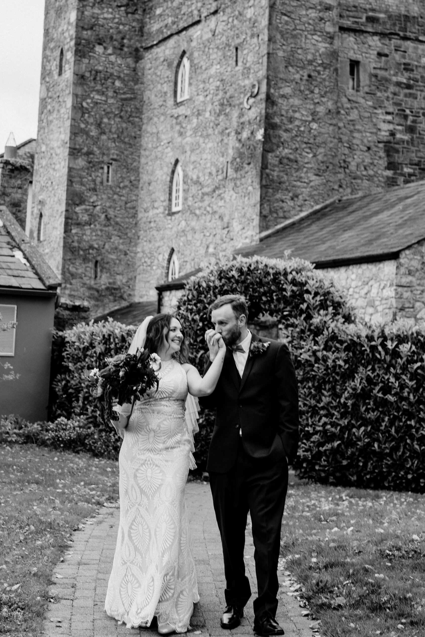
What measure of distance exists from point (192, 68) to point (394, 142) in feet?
21.9

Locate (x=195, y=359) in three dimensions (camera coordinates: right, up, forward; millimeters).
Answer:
(-294, -705, 13602)

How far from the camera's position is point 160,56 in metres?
26.8

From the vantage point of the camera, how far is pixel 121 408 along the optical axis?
5.73 m

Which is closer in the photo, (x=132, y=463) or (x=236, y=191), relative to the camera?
(x=132, y=463)

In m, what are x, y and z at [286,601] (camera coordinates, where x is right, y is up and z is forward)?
(0.56, -2.12, 5.97)

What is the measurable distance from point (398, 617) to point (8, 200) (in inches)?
833

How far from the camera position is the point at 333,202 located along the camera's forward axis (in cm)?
2223

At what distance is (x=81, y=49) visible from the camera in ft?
88.6

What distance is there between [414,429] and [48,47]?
904 inches

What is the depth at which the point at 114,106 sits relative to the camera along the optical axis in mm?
27281

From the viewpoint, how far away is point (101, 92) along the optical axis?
2717 centimetres

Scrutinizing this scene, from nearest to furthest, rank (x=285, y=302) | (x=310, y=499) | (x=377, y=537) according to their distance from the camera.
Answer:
(x=377, y=537)
(x=310, y=499)
(x=285, y=302)

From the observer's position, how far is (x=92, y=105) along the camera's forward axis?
1065 inches

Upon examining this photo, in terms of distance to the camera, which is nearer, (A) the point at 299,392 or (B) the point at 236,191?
(A) the point at 299,392

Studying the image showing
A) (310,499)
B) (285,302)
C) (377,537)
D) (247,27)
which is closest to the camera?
(377,537)

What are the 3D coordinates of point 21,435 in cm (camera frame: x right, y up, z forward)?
(-365, -224, 1518)

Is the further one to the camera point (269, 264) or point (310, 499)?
point (269, 264)

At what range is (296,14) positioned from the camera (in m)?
22.0

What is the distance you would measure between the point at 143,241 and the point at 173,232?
1.98 metres

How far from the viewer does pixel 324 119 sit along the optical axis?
22.4m

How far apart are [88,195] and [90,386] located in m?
12.4

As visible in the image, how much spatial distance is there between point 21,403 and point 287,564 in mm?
11002
